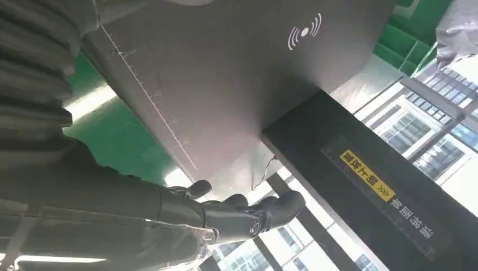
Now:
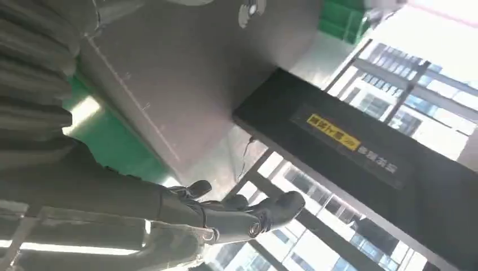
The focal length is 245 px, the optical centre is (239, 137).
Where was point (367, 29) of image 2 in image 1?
[429, 61]
